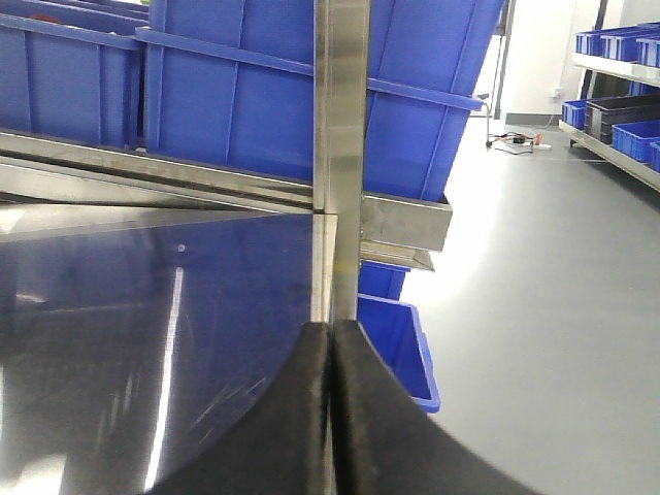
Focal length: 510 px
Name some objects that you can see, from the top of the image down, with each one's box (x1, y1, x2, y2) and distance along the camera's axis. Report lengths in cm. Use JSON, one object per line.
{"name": "blue plastic bin", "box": [0, 0, 143, 147], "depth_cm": 70.5}
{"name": "blue plastic bin", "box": [137, 0, 502, 201], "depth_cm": 70.5}
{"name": "metal shelving rack", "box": [0, 0, 452, 321], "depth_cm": 68.0}
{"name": "blue plastic bin", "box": [358, 295, 440, 412], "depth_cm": 123.8}

